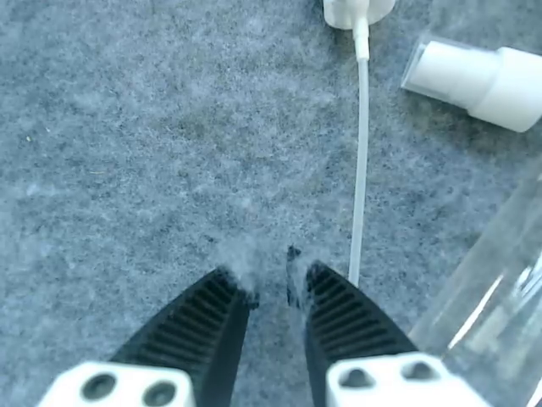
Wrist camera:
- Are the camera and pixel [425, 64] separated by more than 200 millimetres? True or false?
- False
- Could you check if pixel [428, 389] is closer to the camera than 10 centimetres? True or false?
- True
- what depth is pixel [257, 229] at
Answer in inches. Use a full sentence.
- The camera is separated from pixel [257, 229] by 5.5 inches.
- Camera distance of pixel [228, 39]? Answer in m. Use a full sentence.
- From the viewpoint of this photo, pixel [228, 39] is 0.144 metres away.
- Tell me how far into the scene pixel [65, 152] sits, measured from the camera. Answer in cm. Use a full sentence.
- In camera coordinates, pixel [65, 152] has a depth of 14.7 centimetres.
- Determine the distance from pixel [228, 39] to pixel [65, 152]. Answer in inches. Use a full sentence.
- Measured in 3D, the distance from pixel [228, 39] to pixel [65, 152] is 3.0 inches.
